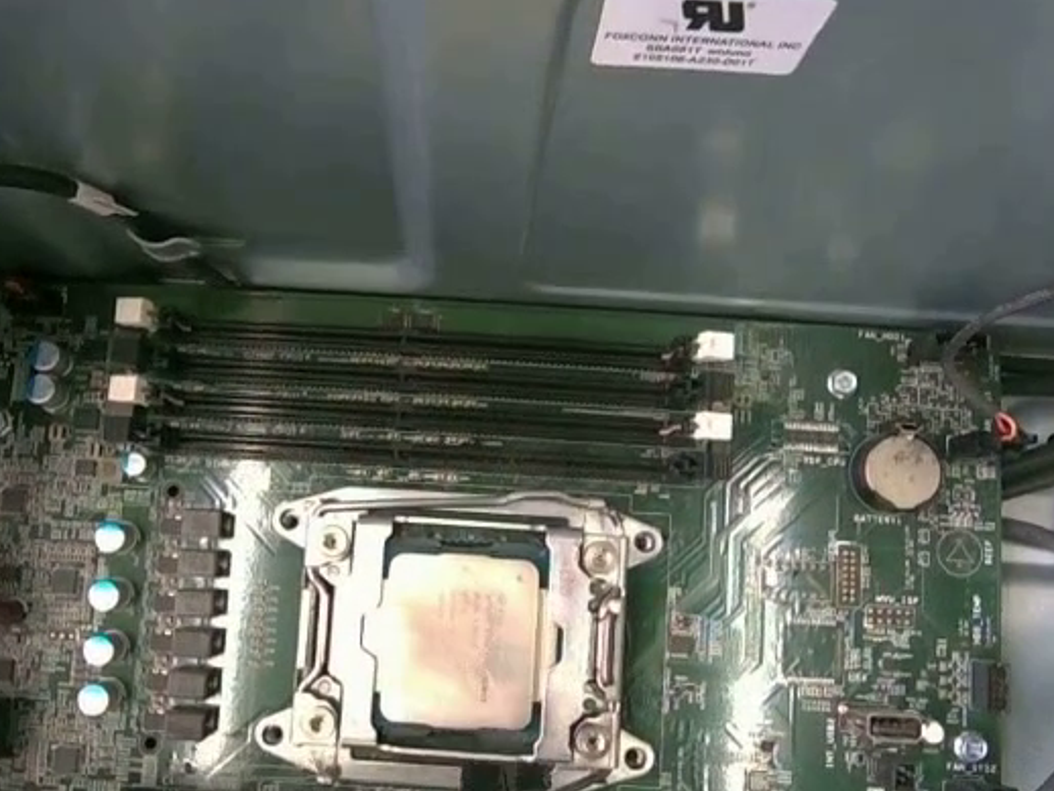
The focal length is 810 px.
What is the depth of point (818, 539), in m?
0.21
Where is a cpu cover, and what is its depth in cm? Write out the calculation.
Location: (589, 633)
Edge pixels: (298, 633), (624, 641)
Size in pixels = √((624 - 298)² + (641 - 633)²) = 326 px
True size ≈ 8.3 cm
Distance from the camera = focal length · true size / size in pixels = 810 · 8.3 / 326 = 20.6 cm
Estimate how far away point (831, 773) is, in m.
0.21
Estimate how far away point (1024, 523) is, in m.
0.23
